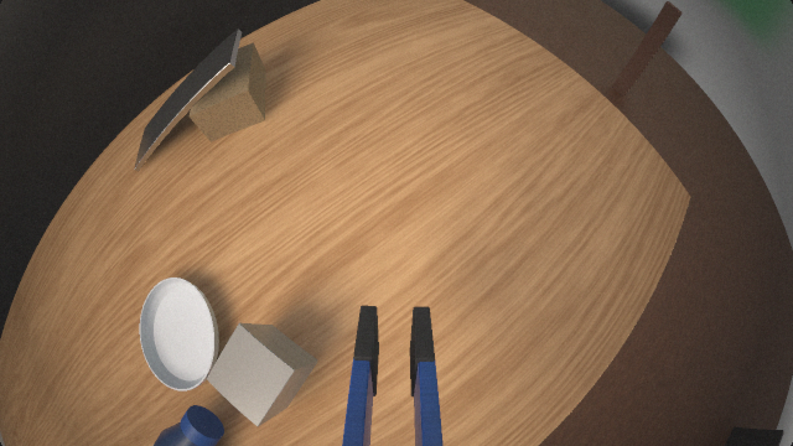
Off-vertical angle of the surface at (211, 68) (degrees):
70
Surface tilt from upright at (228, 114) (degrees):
0
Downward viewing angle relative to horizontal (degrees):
70
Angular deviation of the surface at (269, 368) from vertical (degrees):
90
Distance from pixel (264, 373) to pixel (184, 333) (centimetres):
10.6
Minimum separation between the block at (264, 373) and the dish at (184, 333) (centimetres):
1.8
